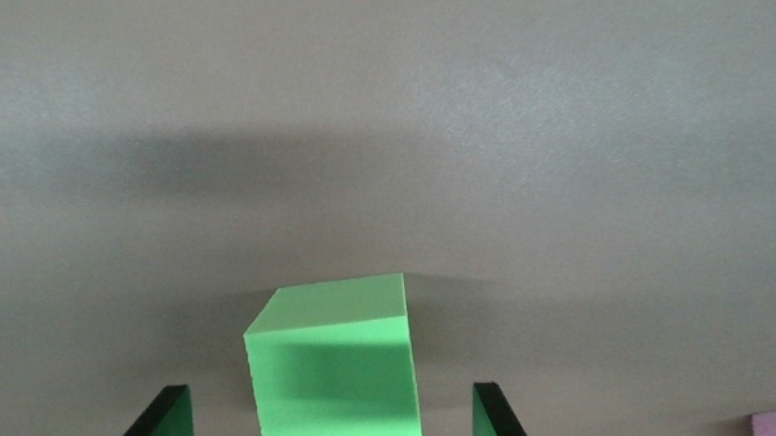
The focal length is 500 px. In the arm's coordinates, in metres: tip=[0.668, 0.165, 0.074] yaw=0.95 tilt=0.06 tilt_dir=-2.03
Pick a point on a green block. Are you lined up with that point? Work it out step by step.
Green block: at (329, 345)
Where the gripper would land: (337, 372)
Error right in the picture: about -0.003 m
Error up in the picture: about 0.010 m
Picture right, in the arm's axes = (cos(yaw), sin(yaw)) = (cos(0.95), sin(0.95)) = (0.582, 0.813)
Picture up, in the arm's axes = (-sin(yaw), cos(yaw)) = (-0.813, 0.582)
Move = error right * picture right + error up * picture up = -0.003 * (0.582, 0.813) + 0.010 * (-0.813, 0.582) = (-0.010, 0.003) m
Goal = tip + move = (0.668, 0.165) + (-0.010, 0.003) = (0.658, 0.168) m
Length of the move = sqrt((-0.010)^2 + 0.003^2) = 0.010 m
Lined up (within 0.02 m)? 0.010 < 0.02, so yes
